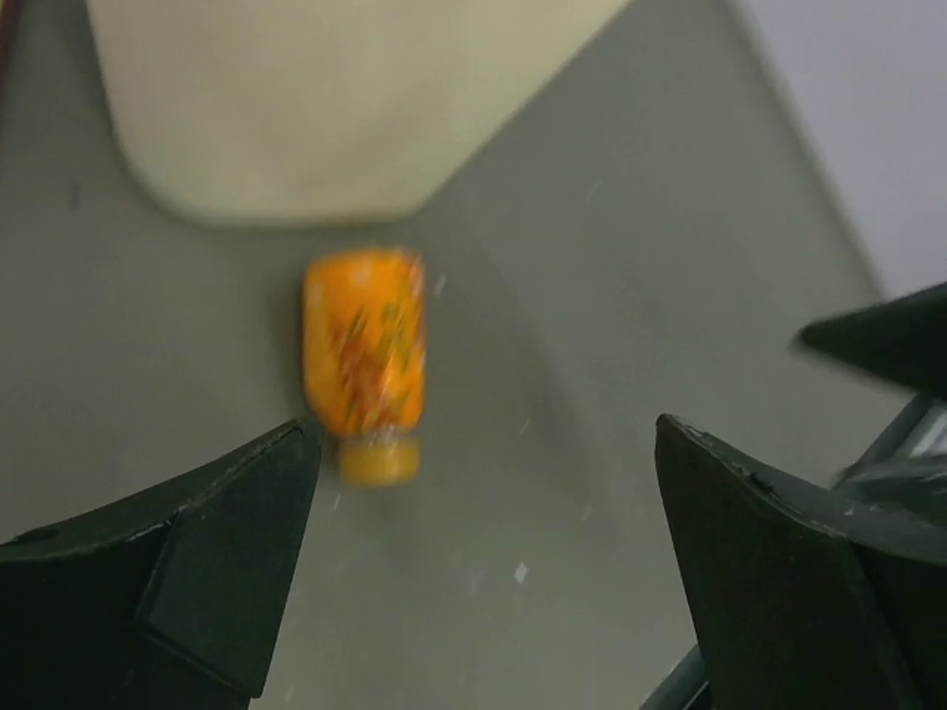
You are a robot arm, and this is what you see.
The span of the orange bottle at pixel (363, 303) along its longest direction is twelve centimetres.
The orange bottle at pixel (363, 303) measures six centimetres across.
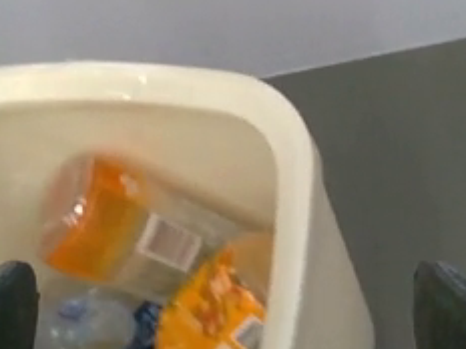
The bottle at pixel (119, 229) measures nine centimetres across.
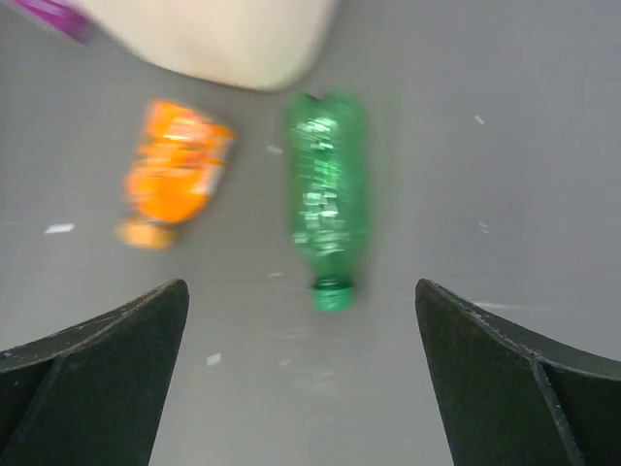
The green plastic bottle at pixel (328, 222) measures six centimetres across.
